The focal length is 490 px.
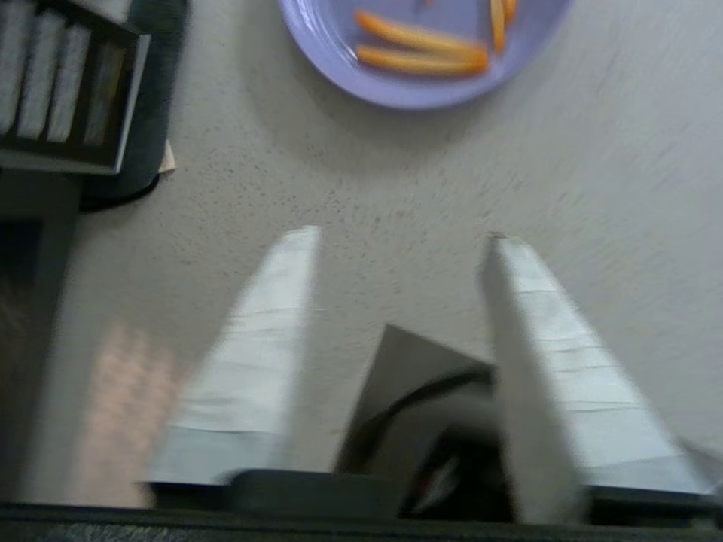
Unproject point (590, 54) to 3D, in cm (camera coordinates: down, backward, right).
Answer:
(-14.3, -32.2, 15.2)

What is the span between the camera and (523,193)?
33.8 centimetres

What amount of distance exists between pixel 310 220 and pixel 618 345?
0.774 ft

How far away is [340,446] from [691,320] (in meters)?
0.266

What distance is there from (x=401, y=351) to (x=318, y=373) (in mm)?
68

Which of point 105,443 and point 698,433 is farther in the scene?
point 105,443

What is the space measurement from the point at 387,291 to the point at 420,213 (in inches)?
2.45

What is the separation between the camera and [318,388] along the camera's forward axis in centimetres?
38.2

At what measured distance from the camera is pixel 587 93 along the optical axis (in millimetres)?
324

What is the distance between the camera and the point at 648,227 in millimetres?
325

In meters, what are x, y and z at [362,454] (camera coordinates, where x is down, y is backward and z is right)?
(0.145, -0.382, 0.001)

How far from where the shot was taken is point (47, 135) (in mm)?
294

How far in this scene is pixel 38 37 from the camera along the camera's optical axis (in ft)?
0.879

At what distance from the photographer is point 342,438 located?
1.255 feet

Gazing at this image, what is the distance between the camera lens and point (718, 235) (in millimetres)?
317

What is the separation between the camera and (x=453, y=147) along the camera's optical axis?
1.126ft

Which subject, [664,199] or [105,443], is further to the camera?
[105,443]

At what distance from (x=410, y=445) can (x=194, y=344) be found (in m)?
0.192

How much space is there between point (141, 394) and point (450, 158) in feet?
1.052

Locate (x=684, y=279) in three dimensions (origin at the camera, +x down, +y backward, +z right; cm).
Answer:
(0.6, -32.3, 21.5)
